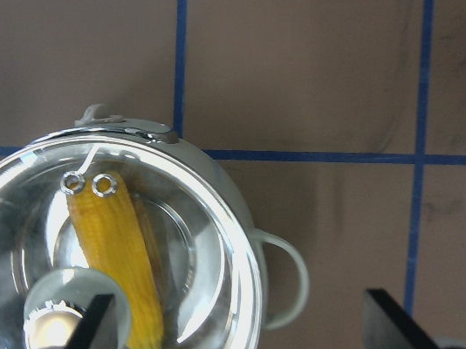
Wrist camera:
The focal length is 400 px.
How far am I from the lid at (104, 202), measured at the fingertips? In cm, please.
18.9

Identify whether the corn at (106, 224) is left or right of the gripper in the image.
left

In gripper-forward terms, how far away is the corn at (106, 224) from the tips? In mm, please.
161

